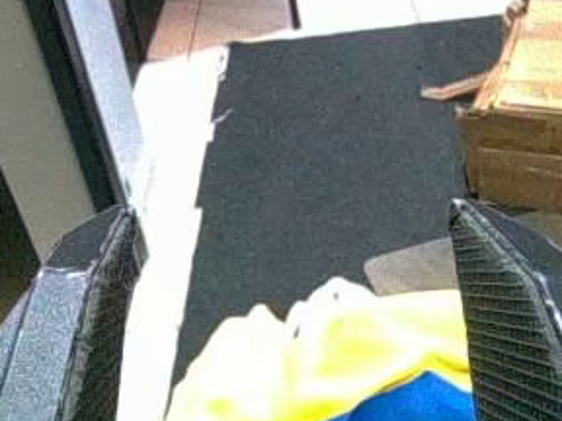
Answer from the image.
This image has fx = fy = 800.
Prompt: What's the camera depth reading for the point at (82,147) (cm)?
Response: 104.4

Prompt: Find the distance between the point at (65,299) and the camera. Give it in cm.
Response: 8.3

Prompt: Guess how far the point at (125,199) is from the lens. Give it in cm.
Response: 115.1

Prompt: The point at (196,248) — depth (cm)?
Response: 123.3

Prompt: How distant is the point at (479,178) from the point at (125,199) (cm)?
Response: 51.4

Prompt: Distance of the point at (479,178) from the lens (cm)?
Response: 119.1

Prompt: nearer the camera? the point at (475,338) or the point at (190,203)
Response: point at (475,338)

